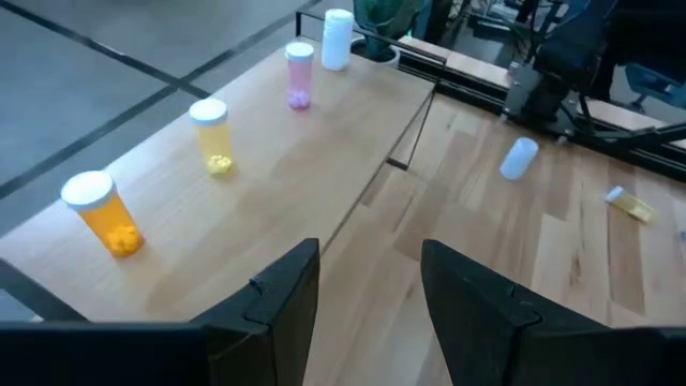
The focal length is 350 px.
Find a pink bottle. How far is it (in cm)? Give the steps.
Location: (298, 75)
Edges: (299, 40), (299, 109)
Size in pixels = 109 - 40 = 69 px
Physical size: about 6.6 cm
Distance from the camera = focal length * physical size / size in pixels = 350 * 6.6 / 69 = 33.5 cm
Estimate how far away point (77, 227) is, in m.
0.250
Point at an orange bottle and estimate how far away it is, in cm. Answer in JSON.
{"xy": [102, 216], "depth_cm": 20.5}
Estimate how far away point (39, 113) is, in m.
1.686
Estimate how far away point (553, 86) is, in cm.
58.4
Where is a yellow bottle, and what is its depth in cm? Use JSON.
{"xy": [211, 133], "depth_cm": 26.1}
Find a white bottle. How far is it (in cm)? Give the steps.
Location: (338, 38)
Edges: (323, 38), (351, 41)
Size in pixels = sqrt((351 - 323)^2 + (41 - 38)^2) = 28 px
Physical size: about 3.2 cm
Distance from the camera = focal length * physical size / size in pixels = 350 * 3.2 / 28 = 40.0 cm
